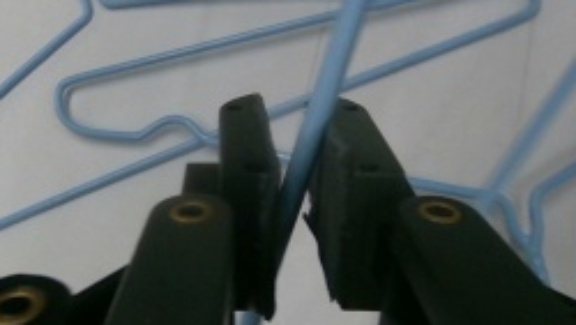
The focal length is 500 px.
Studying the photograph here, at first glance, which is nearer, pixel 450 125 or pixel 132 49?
pixel 450 125

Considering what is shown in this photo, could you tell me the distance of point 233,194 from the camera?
8.6 cm

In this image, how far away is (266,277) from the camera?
0.09m

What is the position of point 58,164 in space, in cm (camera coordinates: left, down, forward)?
(11.6, 0.1, 24.4)

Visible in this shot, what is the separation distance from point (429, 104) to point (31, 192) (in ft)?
0.64

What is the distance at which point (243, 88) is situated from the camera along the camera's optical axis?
243 millimetres

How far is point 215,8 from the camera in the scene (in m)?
0.26

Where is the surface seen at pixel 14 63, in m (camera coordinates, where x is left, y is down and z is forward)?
(0.151, -0.055, 0.267)

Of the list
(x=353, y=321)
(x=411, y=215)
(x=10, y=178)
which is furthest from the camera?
(x=10, y=178)

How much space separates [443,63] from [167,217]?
0.19 meters

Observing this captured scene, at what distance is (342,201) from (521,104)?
165mm

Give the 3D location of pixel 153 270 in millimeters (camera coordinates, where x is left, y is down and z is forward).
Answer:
(18, 14, 65)

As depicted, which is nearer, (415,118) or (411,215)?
(411,215)

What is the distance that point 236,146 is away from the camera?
9.4 centimetres

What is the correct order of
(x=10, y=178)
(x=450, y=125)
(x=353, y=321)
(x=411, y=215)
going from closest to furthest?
(x=411, y=215)
(x=353, y=321)
(x=450, y=125)
(x=10, y=178)

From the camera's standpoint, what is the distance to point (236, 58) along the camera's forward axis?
0.25 m

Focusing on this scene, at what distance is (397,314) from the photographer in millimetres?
80

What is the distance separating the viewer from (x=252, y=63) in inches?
9.67

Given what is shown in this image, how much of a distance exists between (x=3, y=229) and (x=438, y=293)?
0.24 meters

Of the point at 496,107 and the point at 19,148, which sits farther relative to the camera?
the point at 19,148

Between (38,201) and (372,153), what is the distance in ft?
0.67

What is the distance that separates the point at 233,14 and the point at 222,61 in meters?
0.03

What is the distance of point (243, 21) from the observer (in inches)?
9.99
